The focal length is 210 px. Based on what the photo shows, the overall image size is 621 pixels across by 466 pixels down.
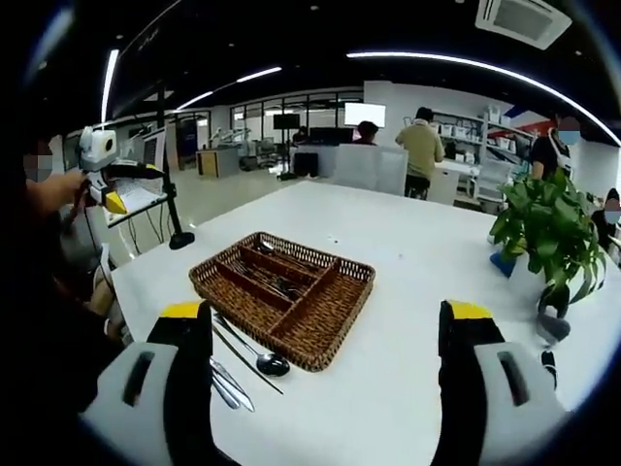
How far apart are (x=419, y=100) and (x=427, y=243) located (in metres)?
5.06

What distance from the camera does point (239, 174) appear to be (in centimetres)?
516.1

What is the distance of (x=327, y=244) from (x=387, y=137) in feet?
16.71

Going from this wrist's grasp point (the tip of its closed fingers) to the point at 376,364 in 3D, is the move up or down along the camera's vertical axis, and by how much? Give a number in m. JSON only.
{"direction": "down", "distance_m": 0.187}

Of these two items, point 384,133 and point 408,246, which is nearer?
point 408,246

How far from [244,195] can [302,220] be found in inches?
120.88

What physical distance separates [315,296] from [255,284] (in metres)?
0.12

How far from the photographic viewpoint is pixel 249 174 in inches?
200.46

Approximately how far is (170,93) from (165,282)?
636.4 cm

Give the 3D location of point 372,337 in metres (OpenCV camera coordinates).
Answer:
(0.092, 0.218, 0.315)

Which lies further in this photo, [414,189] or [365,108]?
[365,108]

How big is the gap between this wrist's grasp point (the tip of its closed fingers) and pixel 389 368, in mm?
248

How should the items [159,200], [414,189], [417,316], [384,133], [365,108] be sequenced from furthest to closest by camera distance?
[384,133]
[365,108]
[414,189]
[159,200]
[417,316]

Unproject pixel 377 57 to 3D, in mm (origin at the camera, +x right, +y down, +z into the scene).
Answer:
(1197, -3345, 3260)

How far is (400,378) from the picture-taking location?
230mm

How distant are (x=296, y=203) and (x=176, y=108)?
7.13 m

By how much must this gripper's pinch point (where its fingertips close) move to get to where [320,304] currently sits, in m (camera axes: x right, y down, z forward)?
(-0.012, 0.124, 0.263)

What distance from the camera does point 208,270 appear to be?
430mm

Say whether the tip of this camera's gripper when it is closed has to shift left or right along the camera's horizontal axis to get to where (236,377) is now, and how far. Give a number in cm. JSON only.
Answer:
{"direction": "left", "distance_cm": 14.6}

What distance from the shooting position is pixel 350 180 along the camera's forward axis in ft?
3.97

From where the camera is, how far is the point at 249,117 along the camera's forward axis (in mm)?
5664

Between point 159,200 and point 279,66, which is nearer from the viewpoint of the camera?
point 159,200

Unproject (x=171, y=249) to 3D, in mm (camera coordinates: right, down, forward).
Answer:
(-496, 112, 540)

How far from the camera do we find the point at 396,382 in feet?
0.73

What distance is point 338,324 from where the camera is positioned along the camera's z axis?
0.34 meters

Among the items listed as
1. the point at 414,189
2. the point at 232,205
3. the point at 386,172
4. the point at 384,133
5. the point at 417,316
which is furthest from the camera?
the point at 384,133

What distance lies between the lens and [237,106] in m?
5.82
